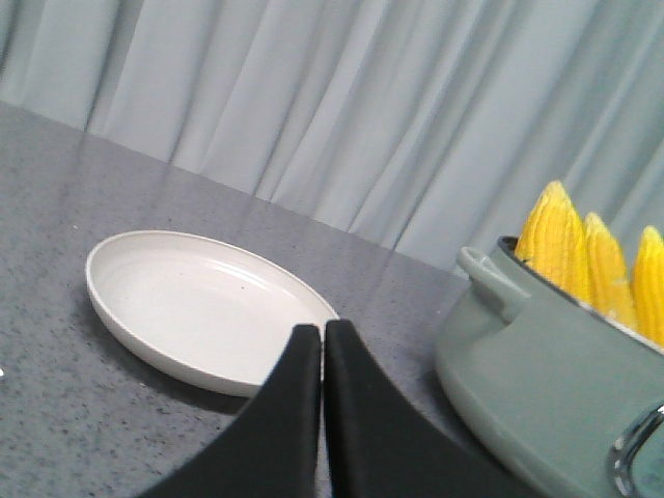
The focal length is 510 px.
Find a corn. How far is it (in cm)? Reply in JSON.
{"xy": [609, 284], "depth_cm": 47.0}
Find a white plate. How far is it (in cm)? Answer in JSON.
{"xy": [197, 305], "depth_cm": 39.6}
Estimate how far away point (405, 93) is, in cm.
76.6
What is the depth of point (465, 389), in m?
0.390
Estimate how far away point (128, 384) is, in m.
0.296
